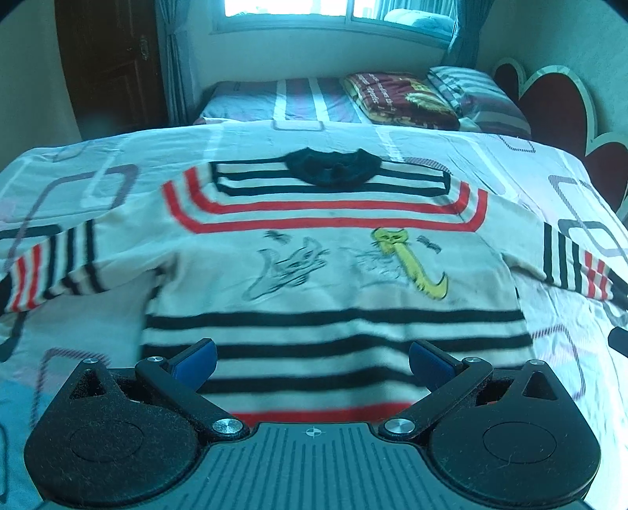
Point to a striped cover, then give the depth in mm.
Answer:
[275,102], 1384 mm

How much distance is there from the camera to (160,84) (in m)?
1.534

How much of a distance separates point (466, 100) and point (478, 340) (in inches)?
60.08

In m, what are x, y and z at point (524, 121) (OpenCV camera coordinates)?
(1.191, -0.853, 1.180)

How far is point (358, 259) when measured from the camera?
33.0 cm

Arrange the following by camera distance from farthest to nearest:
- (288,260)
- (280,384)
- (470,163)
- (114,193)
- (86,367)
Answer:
(470,163), (114,193), (288,260), (280,384), (86,367)

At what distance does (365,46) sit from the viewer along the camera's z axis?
4.997 feet

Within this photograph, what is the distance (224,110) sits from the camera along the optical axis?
128.2 cm

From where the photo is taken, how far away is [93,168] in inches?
18.32

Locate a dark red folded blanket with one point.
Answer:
(400, 98)

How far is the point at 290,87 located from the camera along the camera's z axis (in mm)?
1552

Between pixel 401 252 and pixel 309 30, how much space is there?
1.885 meters

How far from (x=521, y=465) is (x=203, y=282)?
0.999 feet

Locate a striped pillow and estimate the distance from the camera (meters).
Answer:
(471, 90), 1.221 meters

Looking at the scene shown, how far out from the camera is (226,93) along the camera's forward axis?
1.465 meters

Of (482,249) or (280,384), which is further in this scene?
(482,249)

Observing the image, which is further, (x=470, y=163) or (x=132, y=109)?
(x=132, y=109)

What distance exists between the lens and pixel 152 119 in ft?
5.665

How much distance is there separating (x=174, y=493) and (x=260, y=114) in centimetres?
148.1

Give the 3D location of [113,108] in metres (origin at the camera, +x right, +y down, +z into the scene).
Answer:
(-1.530, -1.234, 1.577)
